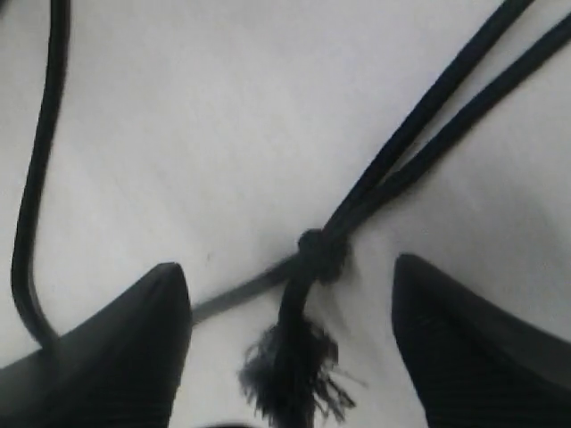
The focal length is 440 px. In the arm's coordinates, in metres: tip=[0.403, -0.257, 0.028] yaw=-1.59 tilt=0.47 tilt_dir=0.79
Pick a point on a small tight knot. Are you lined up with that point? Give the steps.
Small tight knot: at (314, 252)
Going straight down, the gripper lands at: (332, 274)
Gap right in the image ≈ -0.005 m
Gap up in the image ≈ 0.009 m
Image right, in the arm's axes = (cos(yaw), sin(yaw)) = (cos(-1.59), sin(-1.59)) = (-0.019, -1.000)
Image up, in the arm's axes = (-sin(yaw), cos(yaw)) = (1.000, -0.019)
Move = gap right · image right + gap up · image up = -0.005 · (-0.019, -1.000) + 0.009 · (1.000, -0.019) = (0.009, 0.005) m
New position = tip + move = (0.403, -0.257) + (0.009, 0.005) = (0.412, -0.252) m
Length of the move = √(0.009² + 0.005²) = 0.010 m
Lined up (within 0.02 m)? 0.010 < 0.02, so yes
